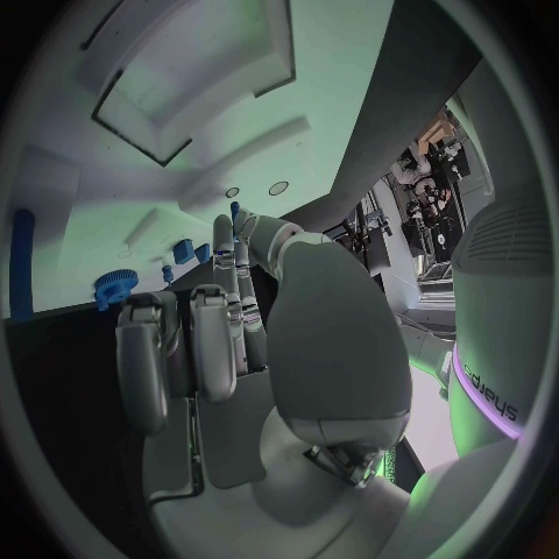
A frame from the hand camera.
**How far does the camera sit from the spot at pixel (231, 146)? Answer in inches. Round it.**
Around 3 inches.

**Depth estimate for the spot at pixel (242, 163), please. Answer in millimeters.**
I'd estimate 98 millimeters.

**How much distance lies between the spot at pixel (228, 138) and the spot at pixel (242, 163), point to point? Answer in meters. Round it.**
Just about 0.02 meters.

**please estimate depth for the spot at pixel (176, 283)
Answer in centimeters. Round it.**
Approximately 34 centimeters.

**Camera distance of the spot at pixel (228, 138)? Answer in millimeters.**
I'd say 79 millimeters.

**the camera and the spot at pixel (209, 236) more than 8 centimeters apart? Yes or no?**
yes

